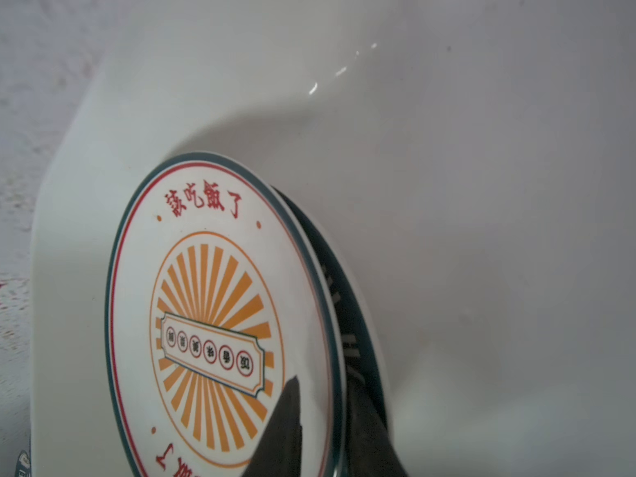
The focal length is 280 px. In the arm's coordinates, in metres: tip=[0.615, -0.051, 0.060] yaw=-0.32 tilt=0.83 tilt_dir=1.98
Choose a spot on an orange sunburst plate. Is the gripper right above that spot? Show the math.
Orange sunburst plate: pixel (210, 319)
Where the gripper would land: (323, 395)
Offset right in the image ≈ -0.070 m
Offset up in the image ≈ 0.019 m
Image right, in the arm's axes = (cos(yaw), sin(yaw)) = (cos(-0.32), sin(-0.32)) = (0.949, -0.315)
Image up, in the arm's axes = (-sin(yaw), cos(yaw)) = (0.315, 0.949)
Move = offset right × image right + offset up × image up = -0.070 × (0.949, -0.315) + 0.019 × (0.315, 0.949) = (-0.060, 0.040) m
New position = tip + move = (0.615, -0.051) + (-0.060, 0.040) = (0.555, -0.011) m
Distance to move = √((-0.060)² + 0.040²) = 0.072 m
Lined up (within 0.02 m)? 0.072 ≥ 0.02, so no
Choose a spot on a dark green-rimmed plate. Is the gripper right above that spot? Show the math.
Dark green-rimmed plate: pixel (357, 328)
Where the gripper would land: (323, 395)
Offset right in the image ≈ 0.013 m
Offset up in the image ≈ 0.022 m
Image right, in the arm's axes = (cos(yaw), sin(yaw)) = (cos(-0.32), sin(-0.32)) = (0.949, -0.315)
Image up, in the arm's axes = (-sin(yaw), cos(yaw)) = (0.315, 0.949)
Move = offset right × image right + offset up × image up = 0.013 × (0.949, -0.315) + 0.022 × (0.315, 0.949) = (0.019, 0.017) m
New position = tip + move = (0.615, -0.051) + (0.019, 0.017) = (0.634, -0.034) m
Distance to move = √(0.019² + 0.017²) = 0.025 m
Lined up (within 0.02 m)? 0.025 ≥ 0.02, so no
